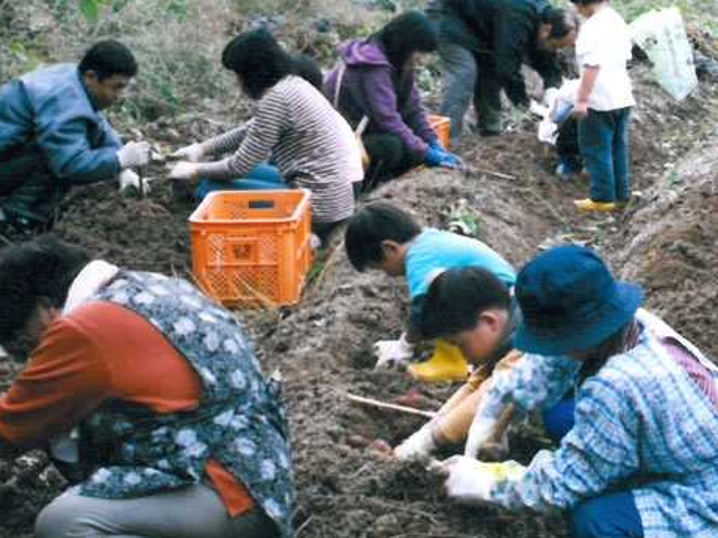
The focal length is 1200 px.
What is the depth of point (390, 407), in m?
4.045
